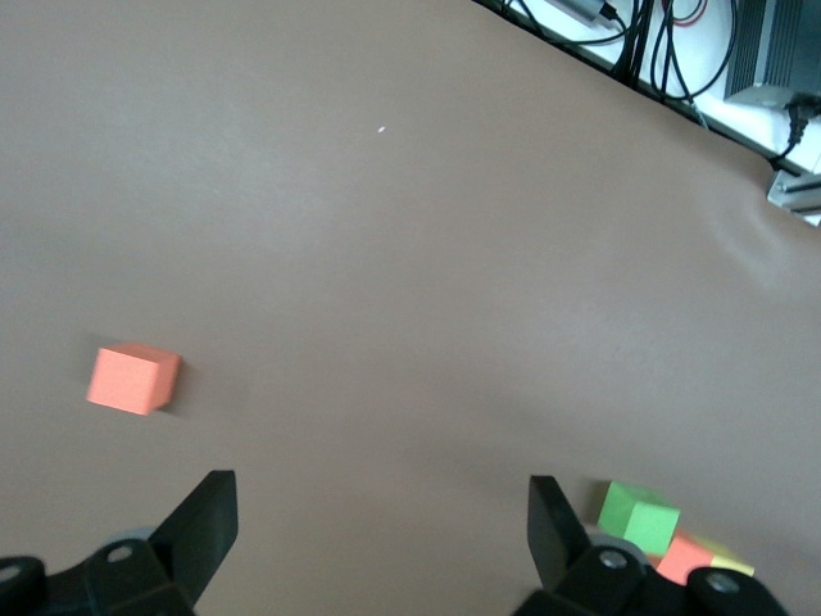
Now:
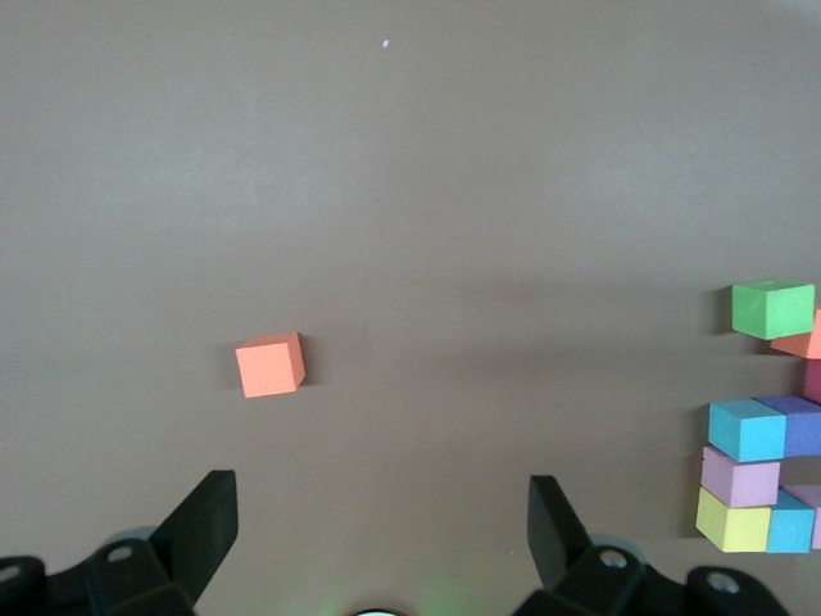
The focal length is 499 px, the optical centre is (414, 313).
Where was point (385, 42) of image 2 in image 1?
[381, 129]
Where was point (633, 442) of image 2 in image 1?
[465, 598]
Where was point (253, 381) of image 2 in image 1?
[102, 387]
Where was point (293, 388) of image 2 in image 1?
[143, 410]
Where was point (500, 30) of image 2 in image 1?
[489, 164]
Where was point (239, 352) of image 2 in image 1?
[103, 352]
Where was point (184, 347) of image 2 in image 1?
[54, 321]
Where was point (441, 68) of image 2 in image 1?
[423, 173]
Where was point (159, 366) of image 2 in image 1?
[18, 330]
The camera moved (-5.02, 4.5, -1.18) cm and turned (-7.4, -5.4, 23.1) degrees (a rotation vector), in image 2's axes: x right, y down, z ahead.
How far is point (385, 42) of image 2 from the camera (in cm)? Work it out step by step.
Same point in image 1: (381, 129)
Lens distortion: small
With the camera's turn undone = (381, 129) rotated by (7.4, 5.4, -23.1) degrees = (340, 76)
Disparity in x = 340 − 385 = -45 px
Pixels from centre = 340 − 414 = -74 px
Depth = (focal length × move right − pixels from centre × move ahead) ÷ disparity = (499 × (-5.02) − (-74) × (-1.18)) ÷ (-45) = (-2504.98 − 87.32) ÷ (-45) = -2592.3 ÷ (-45) = 57.6 cm
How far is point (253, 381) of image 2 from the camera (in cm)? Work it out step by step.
Same point in image 1: (102, 387)
Lens distortion: small
With the camera's turn undone = (102, 387) rotated by (7.4, 5.4, -23.1) degrees = (206, 421)
Disparity in x = 206 − 253 = -47 px
Pixels from centre = 206 − 414 = -208 px
Depth = (focal length × move right − pixels from centre × move ahead) ÷ disparity = (499 × (-5.02) − (-208) × (-1.18)) ÷ (-47) = (-2504.98 − 245.44) ÷ (-47) = -2750.42 ÷ (-47) = 58.5 cm
